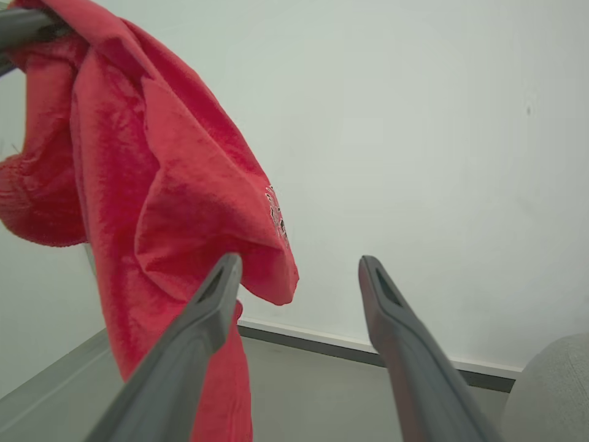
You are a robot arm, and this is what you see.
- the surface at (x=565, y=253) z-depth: 20.3 inches
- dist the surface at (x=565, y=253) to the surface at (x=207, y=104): 25.7 inches
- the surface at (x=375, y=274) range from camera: 3.7 inches
